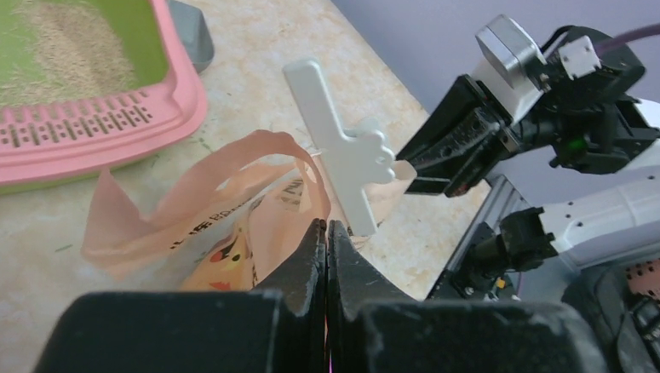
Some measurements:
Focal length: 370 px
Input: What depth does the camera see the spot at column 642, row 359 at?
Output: 70.1 cm
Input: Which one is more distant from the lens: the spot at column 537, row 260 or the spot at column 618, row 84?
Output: the spot at column 537, row 260
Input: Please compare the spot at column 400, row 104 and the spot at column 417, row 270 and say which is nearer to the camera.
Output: the spot at column 417, row 270
